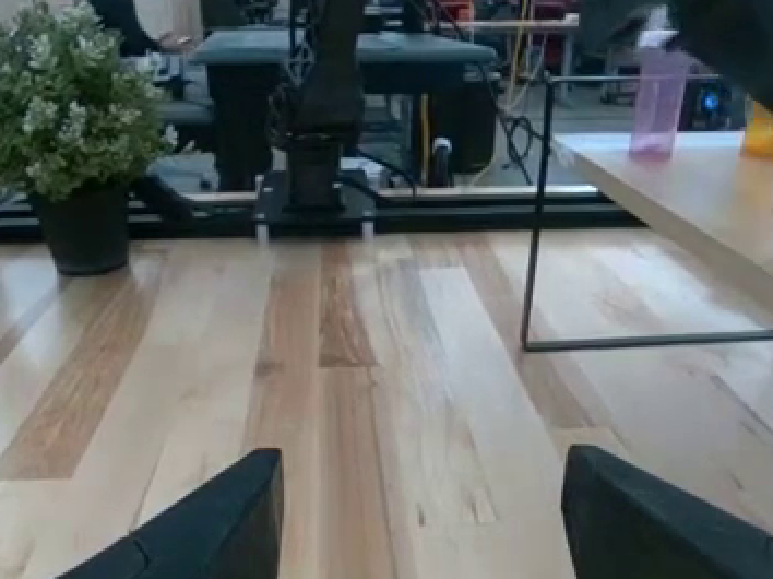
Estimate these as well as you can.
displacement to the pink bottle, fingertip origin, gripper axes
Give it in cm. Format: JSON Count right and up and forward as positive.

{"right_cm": 14.6, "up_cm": 6.8, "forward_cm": 29.6}

